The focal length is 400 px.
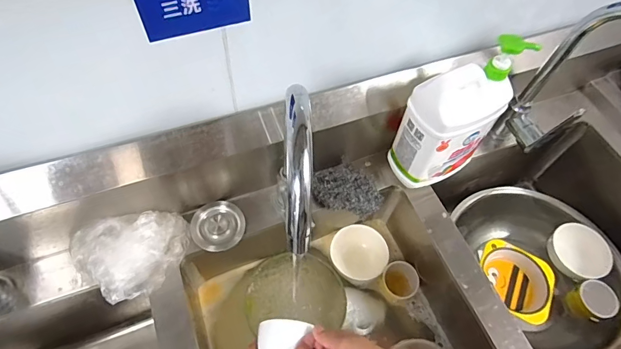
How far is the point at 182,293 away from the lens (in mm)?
581

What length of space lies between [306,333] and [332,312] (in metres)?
0.249

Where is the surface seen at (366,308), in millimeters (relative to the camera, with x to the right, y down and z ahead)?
(106, 253, 749)

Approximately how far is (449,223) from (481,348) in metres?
0.229

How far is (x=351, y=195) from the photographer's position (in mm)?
669

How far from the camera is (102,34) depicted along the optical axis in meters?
0.671

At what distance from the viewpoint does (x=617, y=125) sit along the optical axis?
811mm

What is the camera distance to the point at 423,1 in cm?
67.8

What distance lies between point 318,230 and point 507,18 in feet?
1.712

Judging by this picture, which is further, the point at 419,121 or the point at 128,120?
the point at 128,120

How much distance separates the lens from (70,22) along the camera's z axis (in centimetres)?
64.6

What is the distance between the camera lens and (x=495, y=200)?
101.7cm

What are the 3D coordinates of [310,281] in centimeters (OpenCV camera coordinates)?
(0.0, 20.8, 77.0)

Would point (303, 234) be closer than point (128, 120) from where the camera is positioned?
Yes

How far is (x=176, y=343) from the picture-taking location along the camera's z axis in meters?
0.548

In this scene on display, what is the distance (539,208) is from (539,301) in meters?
0.262

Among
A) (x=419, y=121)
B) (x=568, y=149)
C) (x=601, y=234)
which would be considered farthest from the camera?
(x=568, y=149)

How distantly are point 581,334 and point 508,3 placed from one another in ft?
2.184

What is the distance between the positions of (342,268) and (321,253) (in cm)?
5.2

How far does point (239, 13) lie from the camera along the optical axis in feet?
1.447

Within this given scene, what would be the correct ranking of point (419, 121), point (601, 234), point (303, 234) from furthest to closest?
point (601, 234) > point (419, 121) > point (303, 234)

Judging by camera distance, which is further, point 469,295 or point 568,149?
point 568,149

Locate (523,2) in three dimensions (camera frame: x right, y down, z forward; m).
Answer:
(0.371, -0.299, 0.690)
